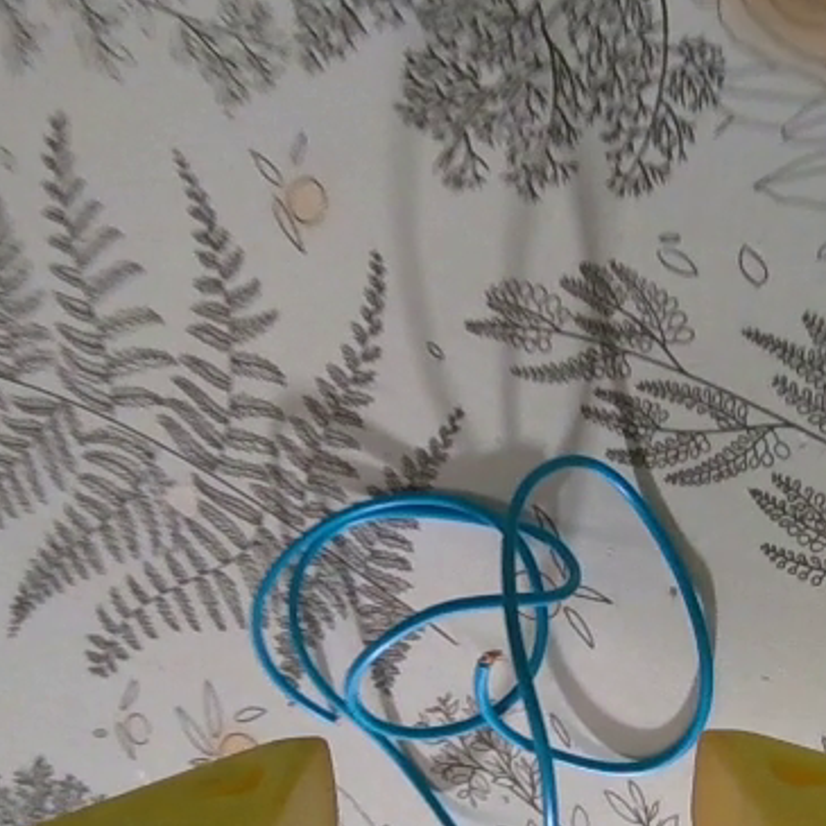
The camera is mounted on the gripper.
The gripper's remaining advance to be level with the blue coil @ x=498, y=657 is 4 cm.
